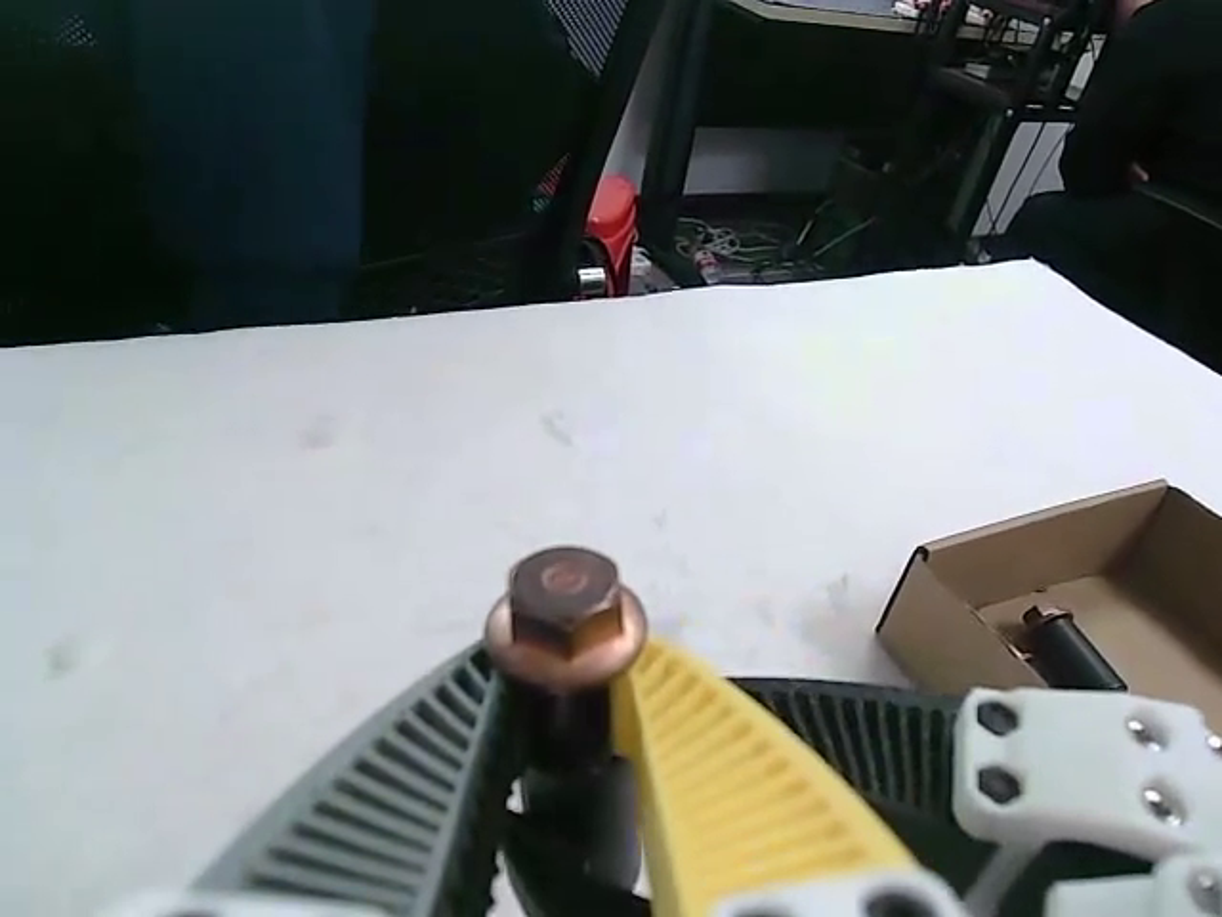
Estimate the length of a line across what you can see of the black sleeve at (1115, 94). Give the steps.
True size ≈ 15.0 cm
Edge pixels: (1088, 84), (1167, 113)
Apparent size = √((1167 − 1088)² + (113 − 84)²) = 84 px
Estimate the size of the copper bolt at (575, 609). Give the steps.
True size ≈ 1.8 cm
Edge pixels: (538, 684), (602, 556)
Apparent size = √((602 − 538)² + (684 − 556)²) = 143 px
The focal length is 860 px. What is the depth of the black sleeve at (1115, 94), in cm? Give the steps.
Depth = focal length × true size ÷ apparent size = 860 × 15.0 ÷ 84 = 153.6 cm
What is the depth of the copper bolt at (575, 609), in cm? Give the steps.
Depth = focal length × true size ÷ apparent size = 860 × 1.8 ÷ 143 = 10.8 cm
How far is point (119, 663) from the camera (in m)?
0.29
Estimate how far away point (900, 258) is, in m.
2.59
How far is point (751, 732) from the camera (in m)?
0.10
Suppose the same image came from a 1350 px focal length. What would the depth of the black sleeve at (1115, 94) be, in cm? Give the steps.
Depth = focal length × true size ÷ apparent size = 1350 × 15.0 ÷ 84 = 241.1 cm
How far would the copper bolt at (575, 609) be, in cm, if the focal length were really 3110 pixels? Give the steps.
Depth = focal length × true size ÷ apparent size = 3110 × 1.8 ÷ 143 = 39.1 cm
